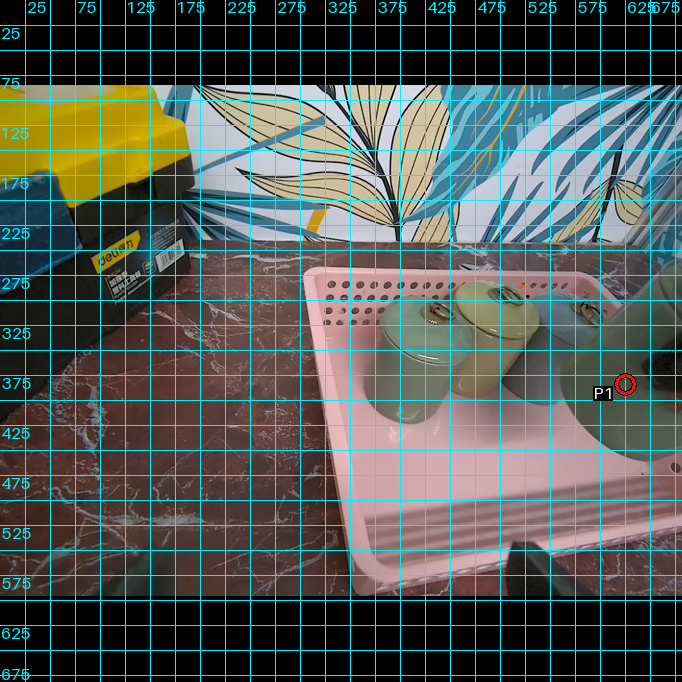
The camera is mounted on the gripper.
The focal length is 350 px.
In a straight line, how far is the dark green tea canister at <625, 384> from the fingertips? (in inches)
7.6 inches
